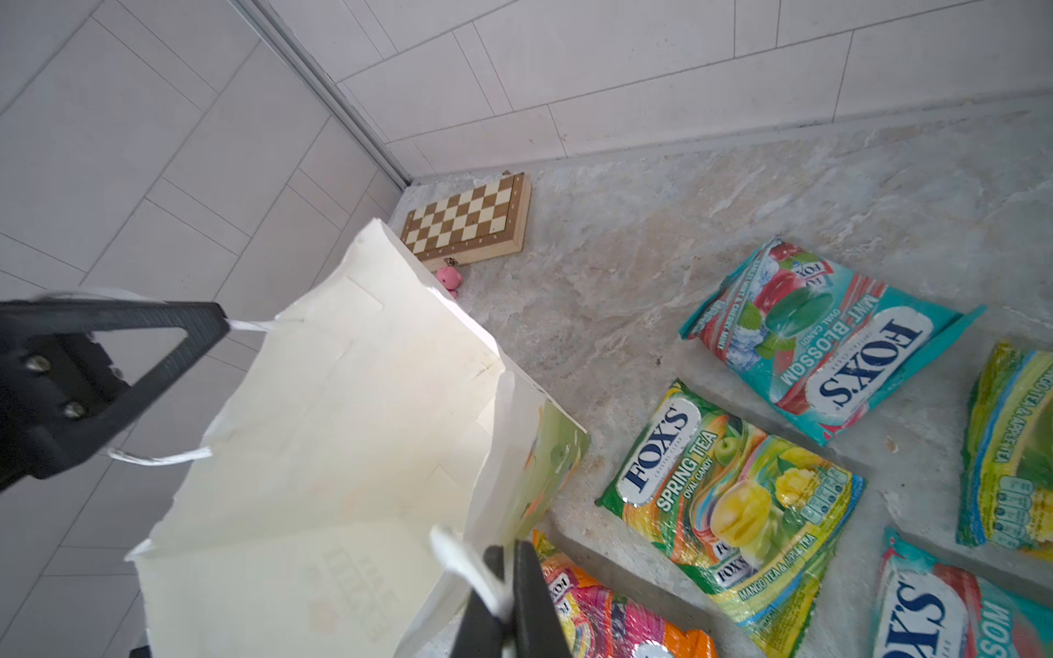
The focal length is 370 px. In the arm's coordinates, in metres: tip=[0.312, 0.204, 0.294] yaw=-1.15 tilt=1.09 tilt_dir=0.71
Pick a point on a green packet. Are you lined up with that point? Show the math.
Green packet: at (740, 503)
Where the gripper would land, going straight down: (502, 566)
Error right in the image: about 0.070 m
Error up in the image: about 0.049 m
Image right, in the arm's axes = (cos(yaw), sin(yaw)) = (cos(-1.15), sin(-1.15)) = (0.408, -0.913)
Image up, in the arm's axes = (-sin(yaw), cos(yaw)) = (0.913, 0.408)
Move = error right * image right + error up * image up = 0.070 * (0.408, -0.913) + 0.049 * (0.913, 0.408) = (0.073, -0.044) m
Target = tip + move = (0.312, 0.204) + (0.073, -0.044) = (0.385, 0.160) m
Length of the move = sqrt(0.073^2 + (-0.044)^2) = 0.085 m
Lined up (within 0.02 m)? 0.085 >= 0.02, so no
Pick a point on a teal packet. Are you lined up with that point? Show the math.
Teal packet: at (817, 332)
Where the gripper would land, going straight down: (502, 566)
Error right in the image: about 0.159 m
Error up in the image: about 0.161 m
Image right, in the arm's axes = (cos(yaw), sin(yaw)) = (cos(-1.15), sin(-1.15)) = (0.408, -0.913)
Image up, in the arm's axes = (-sin(yaw), cos(yaw)) = (0.913, 0.408)
Move = error right * image right + error up * image up = 0.159 * (0.408, -0.913) + 0.161 * (0.913, 0.408) = (0.212, -0.079) m
Target = tip + move = (0.312, 0.204) + (0.212, -0.079) = (0.524, 0.125) m
Length of the move = sqrt(0.212^2 + (-0.079)^2) = 0.226 m
Lined up (within 0.02 m)? 0.226 >= 0.02, so no
